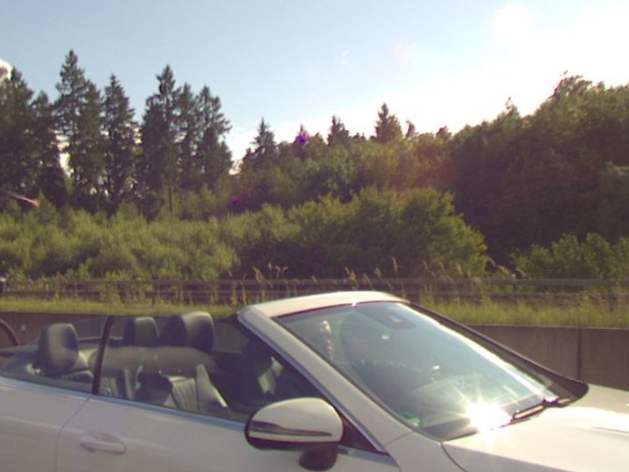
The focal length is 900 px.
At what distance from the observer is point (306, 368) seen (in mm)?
4467

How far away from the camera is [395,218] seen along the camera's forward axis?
38.3 m

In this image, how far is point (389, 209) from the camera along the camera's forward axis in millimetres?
37376

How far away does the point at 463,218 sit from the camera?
39.1 m

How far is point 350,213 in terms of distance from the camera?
128 feet

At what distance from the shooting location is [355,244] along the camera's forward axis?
124ft

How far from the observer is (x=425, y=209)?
37.6m

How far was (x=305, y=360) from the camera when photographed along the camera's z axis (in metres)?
4.54
